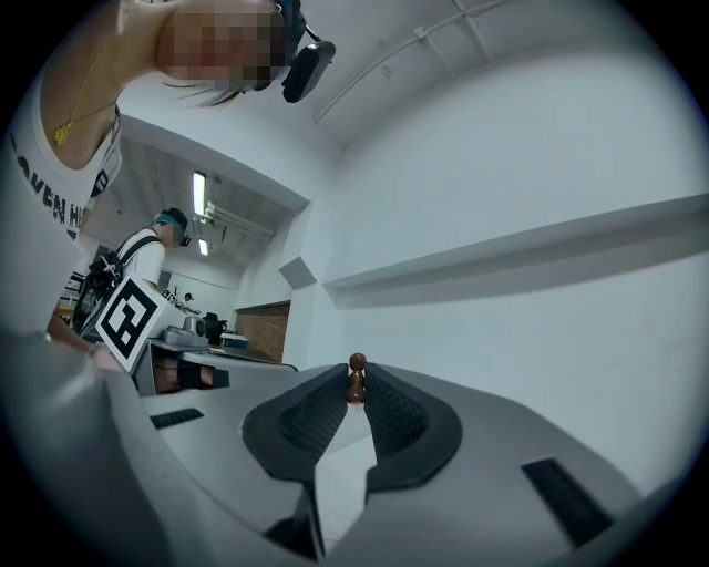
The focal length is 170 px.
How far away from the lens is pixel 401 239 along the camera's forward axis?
2.392ft

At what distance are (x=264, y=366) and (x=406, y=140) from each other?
1.384 metres

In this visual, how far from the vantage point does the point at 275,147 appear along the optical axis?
110.0 cm

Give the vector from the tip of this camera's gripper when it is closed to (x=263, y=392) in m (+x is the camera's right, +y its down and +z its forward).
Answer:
(-0.034, -0.004, -0.047)

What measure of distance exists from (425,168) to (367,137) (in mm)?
1118

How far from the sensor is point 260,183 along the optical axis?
1.103 metres

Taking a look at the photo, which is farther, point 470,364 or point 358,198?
point 358,198

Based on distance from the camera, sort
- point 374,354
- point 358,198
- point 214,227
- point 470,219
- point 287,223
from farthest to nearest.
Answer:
point 214,227
point 287,223
point 358,198
point 374,354
point 470,219

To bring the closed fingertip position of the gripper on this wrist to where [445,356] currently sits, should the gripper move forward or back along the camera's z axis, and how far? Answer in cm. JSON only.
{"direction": "forward", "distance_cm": 49.1}

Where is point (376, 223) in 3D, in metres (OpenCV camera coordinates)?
(0.106, -0.319, 0.889)

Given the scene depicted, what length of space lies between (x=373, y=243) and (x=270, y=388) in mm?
840

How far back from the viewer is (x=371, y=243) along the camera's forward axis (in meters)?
0.869

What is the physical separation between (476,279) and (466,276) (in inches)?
1.75

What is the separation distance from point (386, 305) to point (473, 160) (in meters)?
0.825

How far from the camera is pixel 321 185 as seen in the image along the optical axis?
54.68 inches

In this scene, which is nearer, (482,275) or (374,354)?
(482,275)

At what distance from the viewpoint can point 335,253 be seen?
3.619 ft

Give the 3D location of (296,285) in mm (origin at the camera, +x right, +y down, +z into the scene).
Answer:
(-491, 34, 1310)

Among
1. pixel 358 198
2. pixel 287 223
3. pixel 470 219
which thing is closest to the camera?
pixel 470 219

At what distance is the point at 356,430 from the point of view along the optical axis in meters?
0.755

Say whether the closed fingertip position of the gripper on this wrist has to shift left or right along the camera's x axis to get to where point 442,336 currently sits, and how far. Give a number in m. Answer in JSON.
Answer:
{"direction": "right", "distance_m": 0.363}

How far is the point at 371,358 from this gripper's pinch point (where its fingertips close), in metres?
0.835

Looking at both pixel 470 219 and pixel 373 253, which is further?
pixel 373 253

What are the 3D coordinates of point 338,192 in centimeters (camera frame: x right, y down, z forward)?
(-16.4, -79.4, 138.4)

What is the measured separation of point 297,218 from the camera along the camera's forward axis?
1411 mm

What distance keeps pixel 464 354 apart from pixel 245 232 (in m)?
4.107

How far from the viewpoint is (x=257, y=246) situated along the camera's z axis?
13.724ft
